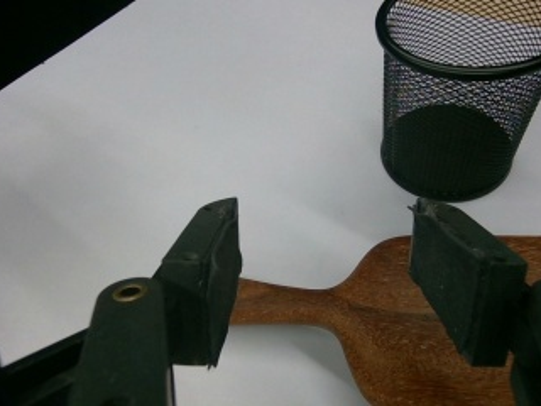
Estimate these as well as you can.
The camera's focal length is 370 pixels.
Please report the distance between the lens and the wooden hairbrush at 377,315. Around 156 millimeters.
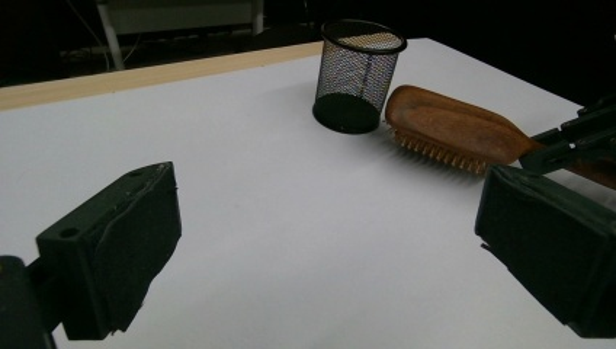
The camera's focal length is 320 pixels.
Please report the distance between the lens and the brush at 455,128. Around 296 millimeters.
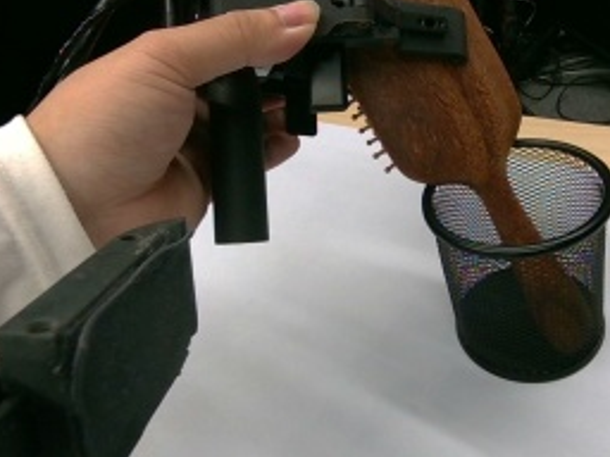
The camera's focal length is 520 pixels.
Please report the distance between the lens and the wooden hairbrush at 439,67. Around 236 millimeters.
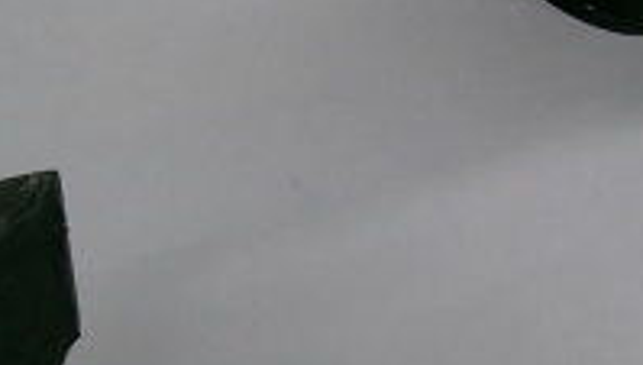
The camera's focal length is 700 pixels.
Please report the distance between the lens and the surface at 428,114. Around 223 millimeters.
